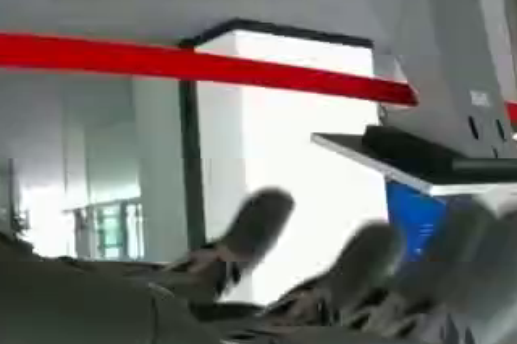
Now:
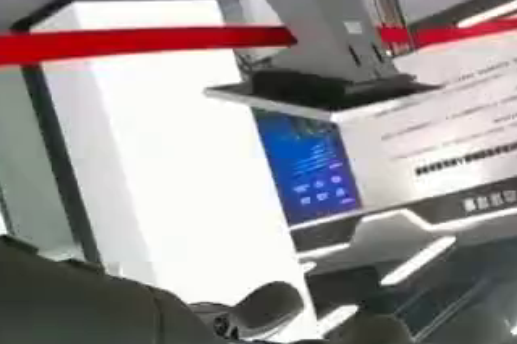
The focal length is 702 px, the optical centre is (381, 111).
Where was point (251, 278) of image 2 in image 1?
hidden
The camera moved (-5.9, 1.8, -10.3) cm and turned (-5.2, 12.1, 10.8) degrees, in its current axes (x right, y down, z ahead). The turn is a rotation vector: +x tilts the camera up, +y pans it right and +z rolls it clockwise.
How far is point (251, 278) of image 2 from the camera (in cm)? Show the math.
Same point in image 1: hidden, so can't triangulate
Depth by eye ≈ 391.4 cm
